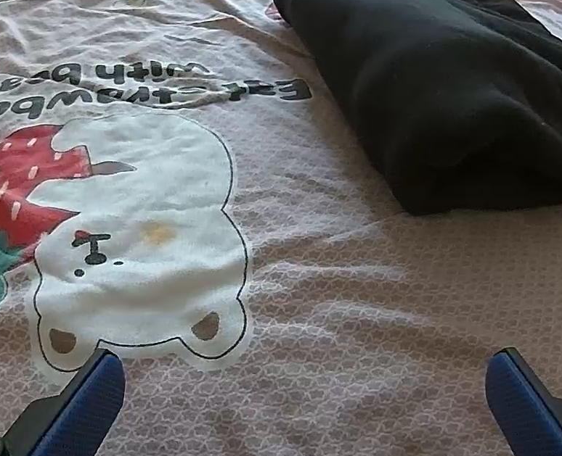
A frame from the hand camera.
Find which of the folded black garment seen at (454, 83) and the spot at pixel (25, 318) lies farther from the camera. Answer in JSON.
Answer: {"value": "folded black garment seen at (454, 83)"}
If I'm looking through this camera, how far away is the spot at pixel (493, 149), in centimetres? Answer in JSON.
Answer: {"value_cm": 16.3}
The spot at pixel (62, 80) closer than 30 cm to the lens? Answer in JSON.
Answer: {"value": true}
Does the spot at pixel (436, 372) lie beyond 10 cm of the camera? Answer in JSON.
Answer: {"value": true}
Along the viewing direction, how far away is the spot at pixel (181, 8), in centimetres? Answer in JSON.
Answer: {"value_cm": 33.5}
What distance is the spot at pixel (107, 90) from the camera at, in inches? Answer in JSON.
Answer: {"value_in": 9.4}
